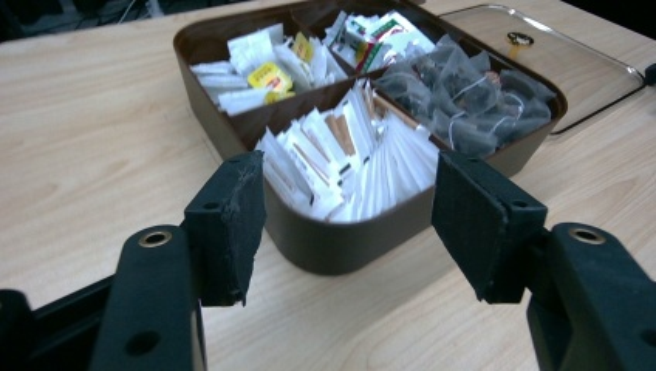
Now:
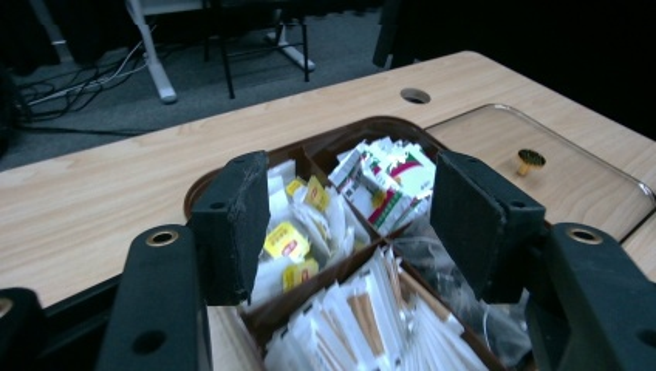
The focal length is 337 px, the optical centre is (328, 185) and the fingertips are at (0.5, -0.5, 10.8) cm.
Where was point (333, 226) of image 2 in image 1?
[316, 71]
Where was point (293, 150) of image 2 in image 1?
[281, 15]
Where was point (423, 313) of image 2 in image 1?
[393, 122]
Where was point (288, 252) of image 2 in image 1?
[272, 87]
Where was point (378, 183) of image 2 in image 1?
[361, 37]
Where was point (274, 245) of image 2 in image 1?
[259, 80]
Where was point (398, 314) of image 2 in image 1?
[370, 124]
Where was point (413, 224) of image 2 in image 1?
[393, 66]
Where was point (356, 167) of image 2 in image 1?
[342, 29]
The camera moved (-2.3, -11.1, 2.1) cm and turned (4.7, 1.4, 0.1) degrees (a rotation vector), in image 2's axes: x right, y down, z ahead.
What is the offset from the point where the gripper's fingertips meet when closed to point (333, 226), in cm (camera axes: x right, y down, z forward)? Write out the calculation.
In image 1: (316, 71)
Lens distortion: small
Without the rotation = (316, 71) rotated by (-4.7, -1.4, -0.1) degrees = (308, 101)
Disparity in y = 101 - 226 = -125 px
Pixels from centre = 101 - 185 = -84 px
Depth = (focal length * move down - pixels from centre * move ahead) / disparity = (337 * (-11.1) - (-84) * 2.1) / (-125) = (-3740.7 - (-176.4)) / (-125) = -3564.3 / (-125) = 28.5 cm
Right of the camera = (x - centre x) * depth / focal length = (333 - 328) * 28.5 / 337 = 0.4 cm
Down from the camera = (y - centre y) * depth / focal length = (226 - 185) * 28.5 / 337 = 3.5 cm
From the fingertips = (right, down, depth) - fingertips = (0.4, 3.5, 28.5) - (0.5, -0.5, 10.8) = (-0.1, 4.0, 17.7) cm
Would the fingertips close on that exact spot? no
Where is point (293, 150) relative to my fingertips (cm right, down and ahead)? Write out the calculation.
In image 1: (281, 15)
Lens distortion: small
Without the rotation = (281, 15) rotated by (-4.7, -1.4, -0.1) degrees = (274, 48)
Disparity in y = 48 - 150 = -102 px
Pixels from centre = 48 - 185 = -137 px
Depth = (focal length * move down - pixels from centre * move ahead) / disparity = (337 * (-11.1) - (-137) * 2.1) / (-102) = (-3740.7 - (-287.7)) / (-102) = -3453 / (-102) = 33.9 cm
Right of the camera = (x - centre x) * depth / focal length = (293 - 328) * 33.9 / 337 = -3.5 cm
Down from the camera = (y - centre y) * depth / focal length = (150 - 185) * 33.9 / 337 = -3.5 cm
From the fingertips = (right, down, depth) - fingertips = (-3.5, -3.5, 33.9) - (0.5, -0.5, 10.8) = (-4.0, -3.0, 23.1) cm
Would the fingertips close on that exact spot? no
